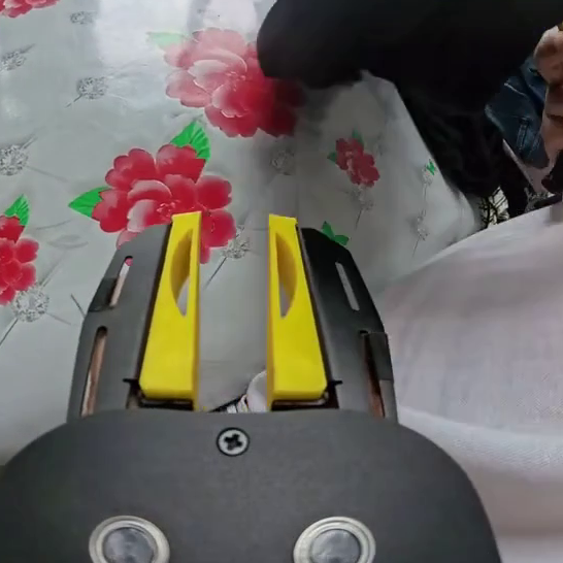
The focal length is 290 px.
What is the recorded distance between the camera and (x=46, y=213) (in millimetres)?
217

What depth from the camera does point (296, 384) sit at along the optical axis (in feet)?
0.232

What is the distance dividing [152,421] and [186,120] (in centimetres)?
35.2

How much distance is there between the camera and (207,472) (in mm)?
48

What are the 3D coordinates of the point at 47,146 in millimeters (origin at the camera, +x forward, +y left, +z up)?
(221, 249, 133)

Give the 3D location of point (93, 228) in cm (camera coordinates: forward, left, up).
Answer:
(24.0, 18.2, 4.5)

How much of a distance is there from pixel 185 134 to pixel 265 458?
0.346m

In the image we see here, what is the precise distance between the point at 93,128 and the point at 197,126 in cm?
12.9

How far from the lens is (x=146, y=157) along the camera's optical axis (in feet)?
0.913

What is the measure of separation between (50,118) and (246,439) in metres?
0.369

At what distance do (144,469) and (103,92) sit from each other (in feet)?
1.266

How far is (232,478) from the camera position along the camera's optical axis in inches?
1.88

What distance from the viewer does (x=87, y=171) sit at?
242 millimetres

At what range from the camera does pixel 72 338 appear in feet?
0.686

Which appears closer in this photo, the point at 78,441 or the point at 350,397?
the point at 78,441

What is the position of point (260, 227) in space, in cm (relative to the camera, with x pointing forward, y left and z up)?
(33.7, 2.4, 6.3)

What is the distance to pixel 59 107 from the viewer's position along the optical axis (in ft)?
0.750

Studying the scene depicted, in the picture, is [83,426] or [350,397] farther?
[350,397]

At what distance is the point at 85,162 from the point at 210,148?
0.151 meters

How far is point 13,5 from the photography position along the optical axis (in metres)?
0.173
